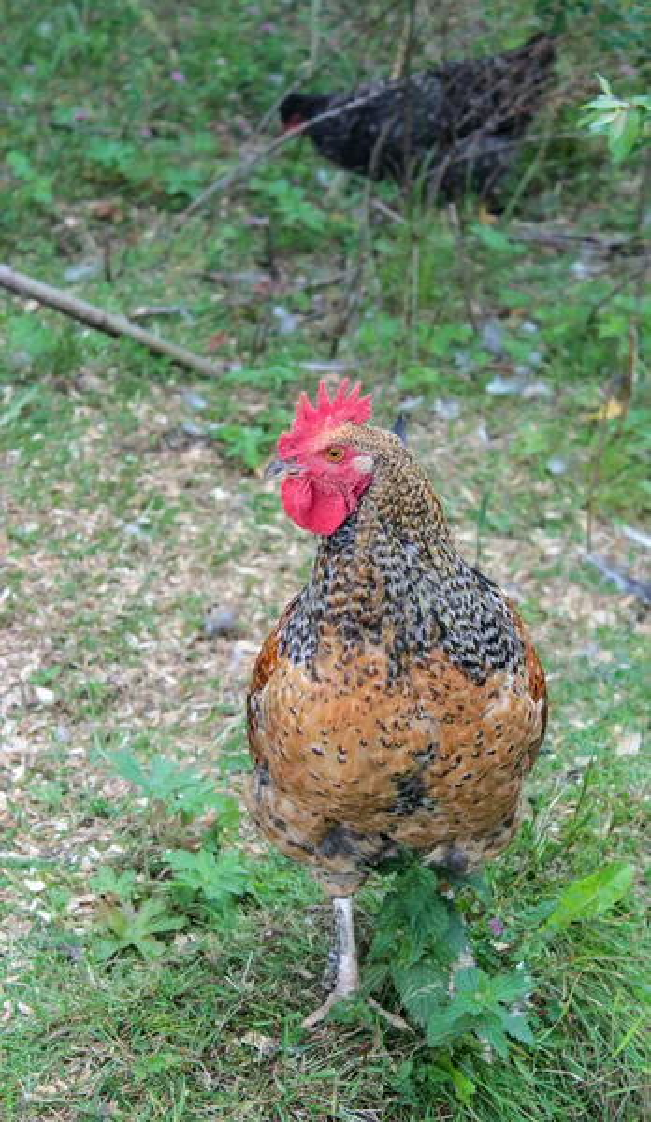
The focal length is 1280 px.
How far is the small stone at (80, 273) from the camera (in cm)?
628.9
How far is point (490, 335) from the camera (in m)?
6.14
